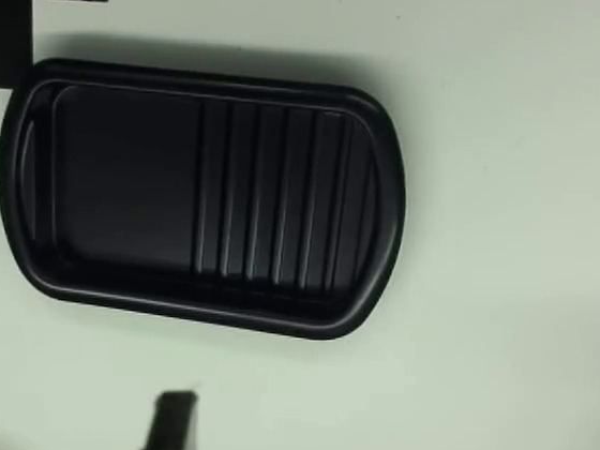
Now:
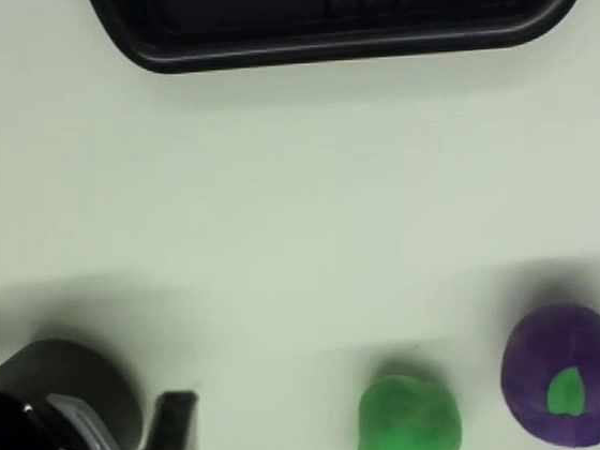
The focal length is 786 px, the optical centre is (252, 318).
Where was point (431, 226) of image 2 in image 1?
[249, 449]
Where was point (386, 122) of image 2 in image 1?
[224, 365]
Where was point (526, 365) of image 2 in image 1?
out of view
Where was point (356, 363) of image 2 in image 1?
out of view
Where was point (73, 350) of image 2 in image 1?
out of view
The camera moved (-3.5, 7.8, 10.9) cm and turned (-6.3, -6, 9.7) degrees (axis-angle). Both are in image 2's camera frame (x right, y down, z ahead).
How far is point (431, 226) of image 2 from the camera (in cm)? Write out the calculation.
In image 1: (249, 449)
Lens distortion: small
With the camera's turn undone = (249, 449) rotated by (6.3, 6, -9.7) degrees = (346, 354)
Disparity in y = 354 - 226 = 128 px
Pixels from centre = 354 - 318 = 36 px
Depth = (focal length * move down - pixels from centre * move ahead) / disparity = (786 * 7.8 - 36 * 10.9) / 128 = (6130.8 - 392.4) / 128 = 5738.4 / 128 = 44.8 cm
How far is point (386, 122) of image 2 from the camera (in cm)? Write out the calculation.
In image 1: (224, 365)
Lens distortion: small
With the camera's turn undone = (224, 365) rotated by (6.3, 6, -9.7) degrees = (307, 276)
Disparity in y = 276 - 122 = 154 px
Pixels from centre = 276 - 318 = -42 px
Depth = (focal length * move down - pixels from centre * move ahead) / disparity = (786 * 7.8 - (-42) * 10.9) / 154 = (6130.8 - (-457.8)) / 154 = 6588.6 / 154 = 42.8 cm
